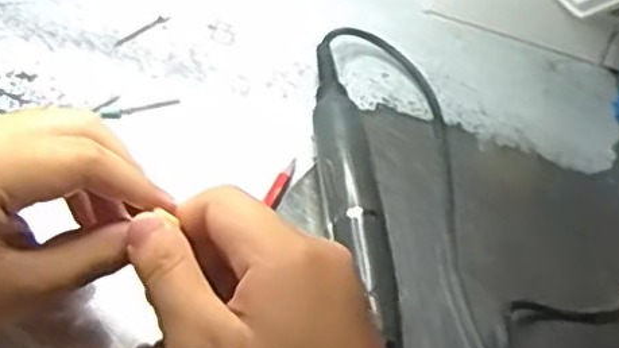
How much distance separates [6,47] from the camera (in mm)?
460

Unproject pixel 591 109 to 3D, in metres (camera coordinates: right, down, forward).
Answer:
(0.167, -0.041, 0.546)

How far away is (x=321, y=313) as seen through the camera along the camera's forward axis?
28.3 cm

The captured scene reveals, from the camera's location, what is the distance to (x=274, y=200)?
432 millimetres

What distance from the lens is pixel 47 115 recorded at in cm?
31.7

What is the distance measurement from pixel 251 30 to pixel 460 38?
0.452 ft

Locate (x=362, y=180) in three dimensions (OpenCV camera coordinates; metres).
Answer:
(0.024, 0.003, 0.425)

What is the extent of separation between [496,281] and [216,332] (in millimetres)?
199

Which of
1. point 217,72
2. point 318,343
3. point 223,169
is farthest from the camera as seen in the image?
point 217,72

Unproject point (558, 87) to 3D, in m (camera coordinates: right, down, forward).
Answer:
(0.152, -0.056, 0.554)

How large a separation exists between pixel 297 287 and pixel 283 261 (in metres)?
0.011

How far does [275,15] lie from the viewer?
0.529m

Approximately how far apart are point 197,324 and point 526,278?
21.6cm

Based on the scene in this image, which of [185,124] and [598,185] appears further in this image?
[598,185]

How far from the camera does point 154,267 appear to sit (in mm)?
297

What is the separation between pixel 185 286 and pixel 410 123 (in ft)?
0.775

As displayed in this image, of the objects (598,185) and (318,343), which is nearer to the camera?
(318,343)

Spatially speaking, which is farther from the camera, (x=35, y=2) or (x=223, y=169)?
(x=35, y=2)

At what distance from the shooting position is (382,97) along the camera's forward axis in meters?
0.506

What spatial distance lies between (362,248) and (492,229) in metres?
0.088

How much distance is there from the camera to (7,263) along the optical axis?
0.962 feet

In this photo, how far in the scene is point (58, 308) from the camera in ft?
1.190

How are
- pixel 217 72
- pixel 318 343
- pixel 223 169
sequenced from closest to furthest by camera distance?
pixel 318 343 → pixel 223 169 → pixel 217 72
